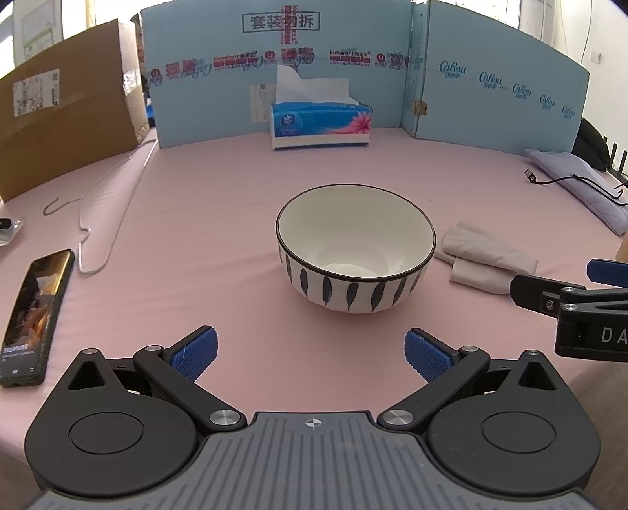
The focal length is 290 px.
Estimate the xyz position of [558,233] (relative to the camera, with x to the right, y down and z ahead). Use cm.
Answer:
(33.1, -4.1, 29.1)

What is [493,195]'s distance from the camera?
348mm

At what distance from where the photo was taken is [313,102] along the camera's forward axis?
1.364 ft

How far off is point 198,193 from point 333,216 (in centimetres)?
18.7

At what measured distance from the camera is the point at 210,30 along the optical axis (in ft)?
1.115

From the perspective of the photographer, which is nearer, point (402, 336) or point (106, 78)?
point (402, 336)

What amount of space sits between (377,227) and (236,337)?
0.140 m

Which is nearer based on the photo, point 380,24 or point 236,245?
point 236,245

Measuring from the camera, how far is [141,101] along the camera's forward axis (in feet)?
1.599

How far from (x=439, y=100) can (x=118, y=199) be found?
54.1 centimetres

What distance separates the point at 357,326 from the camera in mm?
198

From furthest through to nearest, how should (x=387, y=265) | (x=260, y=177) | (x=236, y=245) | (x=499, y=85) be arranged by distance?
(x=499, y=85) → (x=260, y=177) → (x=236, y=245) → (x=387, y=265)

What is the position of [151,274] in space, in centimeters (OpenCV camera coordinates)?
(-14.2, 0.9, 23.1)

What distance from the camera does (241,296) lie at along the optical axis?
8.53 inches

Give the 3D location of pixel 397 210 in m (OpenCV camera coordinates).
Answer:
(0.068, -0.043, 0.228)

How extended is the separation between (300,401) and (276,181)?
26.4 centimetres

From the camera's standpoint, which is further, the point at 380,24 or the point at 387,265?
the point at 380,24

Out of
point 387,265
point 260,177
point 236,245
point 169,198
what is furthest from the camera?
point 260,177

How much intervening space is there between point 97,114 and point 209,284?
1.549ft

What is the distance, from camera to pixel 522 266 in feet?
0.679

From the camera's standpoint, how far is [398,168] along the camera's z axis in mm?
386

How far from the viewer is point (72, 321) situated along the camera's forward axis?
0.188m

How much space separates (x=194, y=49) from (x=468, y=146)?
1.749ft
